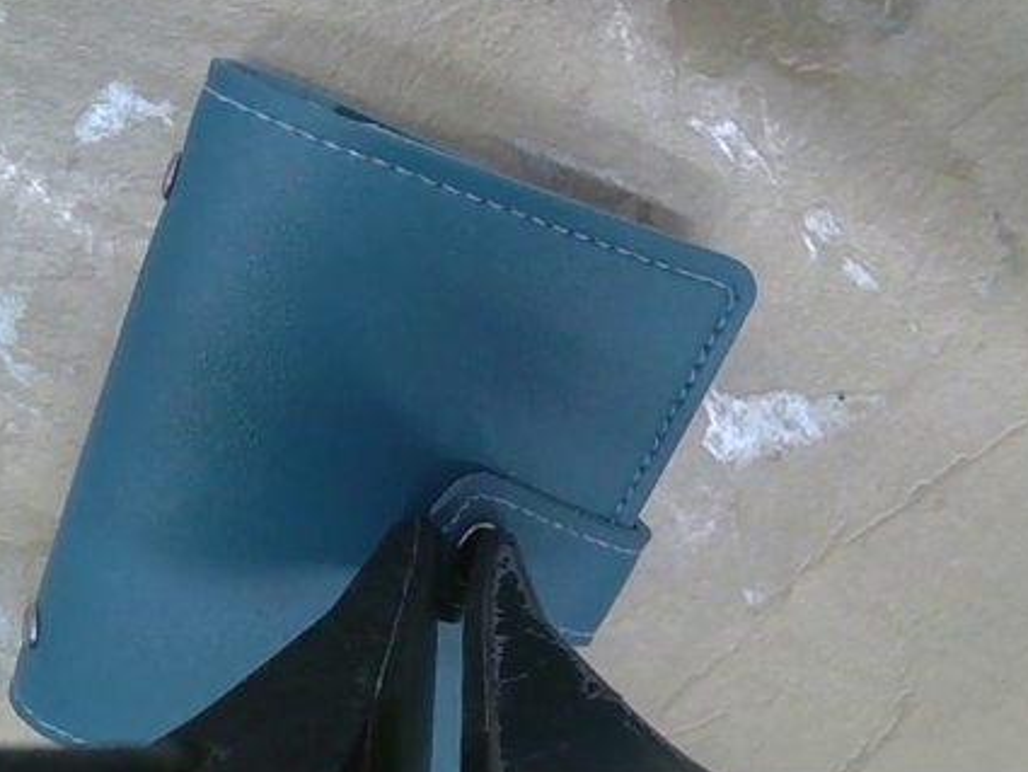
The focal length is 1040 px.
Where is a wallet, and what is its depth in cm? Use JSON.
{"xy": [424, 344], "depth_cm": 13.7}
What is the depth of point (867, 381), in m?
0.17
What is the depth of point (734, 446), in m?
0.17
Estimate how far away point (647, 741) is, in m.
0.08
